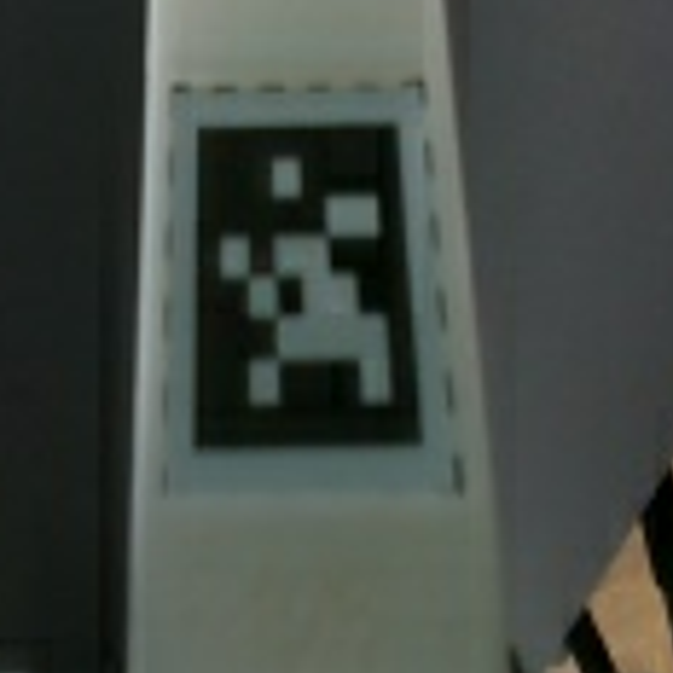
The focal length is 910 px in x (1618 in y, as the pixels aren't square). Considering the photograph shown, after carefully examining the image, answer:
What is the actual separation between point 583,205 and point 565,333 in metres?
0.041

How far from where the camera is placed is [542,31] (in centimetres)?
25.9

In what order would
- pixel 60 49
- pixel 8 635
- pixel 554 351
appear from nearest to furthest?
pixel 60 49 < pixel 554 351 < pixel 8 635

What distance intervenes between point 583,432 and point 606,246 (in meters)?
0.068

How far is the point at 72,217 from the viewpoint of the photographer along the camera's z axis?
0.877ft

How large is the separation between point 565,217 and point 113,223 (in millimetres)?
143

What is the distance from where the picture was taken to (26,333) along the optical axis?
291mm

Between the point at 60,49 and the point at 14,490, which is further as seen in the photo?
the point at 14,490

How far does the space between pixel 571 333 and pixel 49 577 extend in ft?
0.693

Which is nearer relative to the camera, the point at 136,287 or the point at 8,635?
the point at 136,287

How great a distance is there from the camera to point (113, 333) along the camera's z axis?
0.297 m

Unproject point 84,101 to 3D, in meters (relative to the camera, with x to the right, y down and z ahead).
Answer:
(-0.069, -0.036, 0.246)

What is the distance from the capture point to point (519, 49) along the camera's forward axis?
0.261 meters

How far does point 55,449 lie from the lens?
32.6 cm

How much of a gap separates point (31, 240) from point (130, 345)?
43 mm

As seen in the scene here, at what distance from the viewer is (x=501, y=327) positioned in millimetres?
325

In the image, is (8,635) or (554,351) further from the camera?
(8,635)

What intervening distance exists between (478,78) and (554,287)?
0.230ft

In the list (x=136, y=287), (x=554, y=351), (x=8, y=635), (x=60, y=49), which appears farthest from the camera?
(x=8, y=635)

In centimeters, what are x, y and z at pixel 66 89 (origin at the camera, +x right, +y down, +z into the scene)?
(-7.3, -3.8, 24.3)

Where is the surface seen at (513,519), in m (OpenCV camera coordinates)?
(0.073, 0.043, 0.394)

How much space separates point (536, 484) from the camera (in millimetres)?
381

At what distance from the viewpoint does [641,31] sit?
0.867ft
